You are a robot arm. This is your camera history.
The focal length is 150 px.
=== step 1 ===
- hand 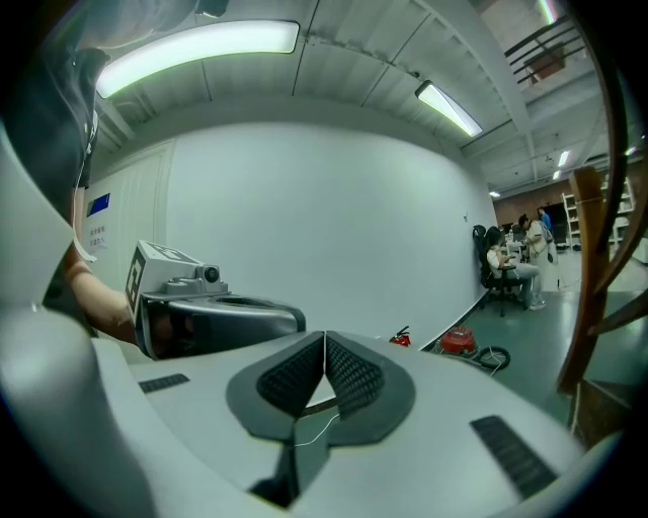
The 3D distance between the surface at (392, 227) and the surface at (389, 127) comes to 114.3 centimetres.
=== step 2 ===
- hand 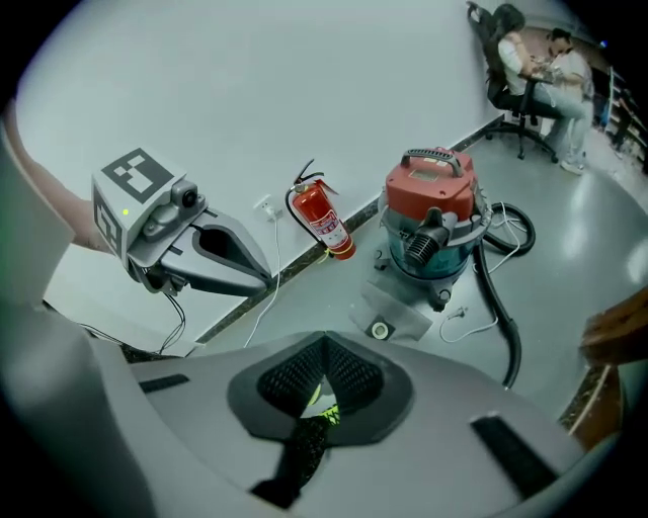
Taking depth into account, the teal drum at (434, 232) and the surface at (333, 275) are 57.4 centimetres apart.
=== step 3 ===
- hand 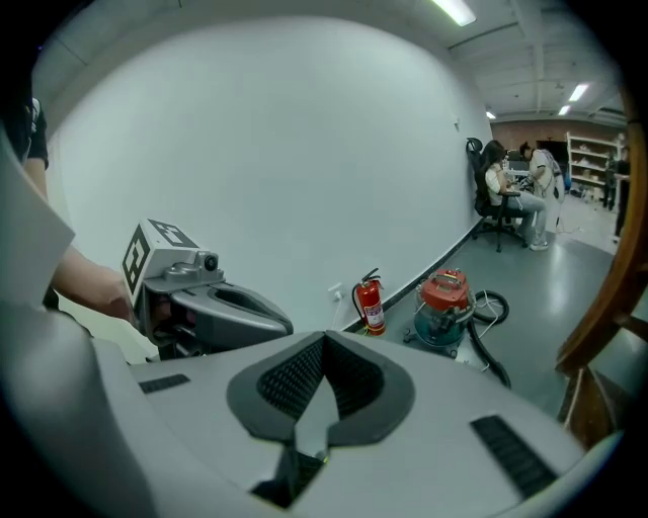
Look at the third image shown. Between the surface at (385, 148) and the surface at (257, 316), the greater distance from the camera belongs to the surface at (385, 148).
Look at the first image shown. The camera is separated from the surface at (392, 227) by 111.6 centimetres.
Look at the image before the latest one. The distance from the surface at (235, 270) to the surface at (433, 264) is 52.1 centimetres.
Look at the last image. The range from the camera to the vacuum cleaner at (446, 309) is 53.3 centimetres.
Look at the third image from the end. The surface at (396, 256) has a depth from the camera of 110.9 centimetres.
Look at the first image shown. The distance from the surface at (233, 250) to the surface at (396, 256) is 111.1 centimetres.
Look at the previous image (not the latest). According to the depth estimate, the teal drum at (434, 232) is 25.4 centimetres from the camera.
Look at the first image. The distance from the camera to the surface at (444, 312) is 128.8 centimetres.
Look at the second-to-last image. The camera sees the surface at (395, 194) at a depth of 31.1 centimetres.
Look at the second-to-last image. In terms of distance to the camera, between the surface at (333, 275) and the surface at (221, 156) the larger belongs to the surface at (333, 275).
